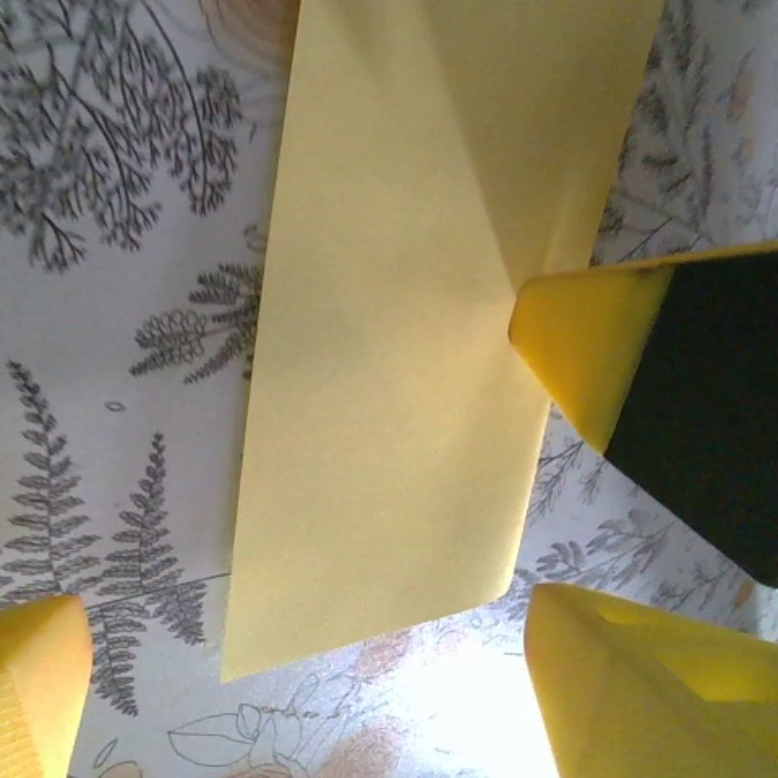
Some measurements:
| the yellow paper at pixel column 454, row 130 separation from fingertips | 10 cm |
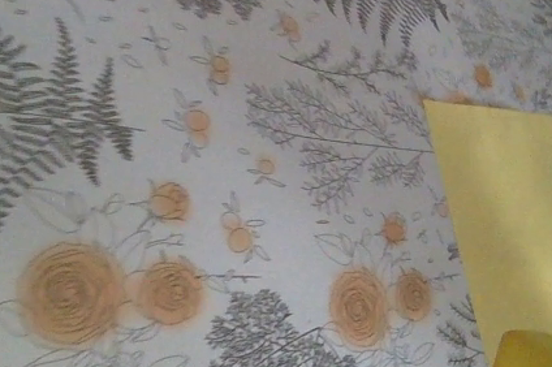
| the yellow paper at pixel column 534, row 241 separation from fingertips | 34 cm |
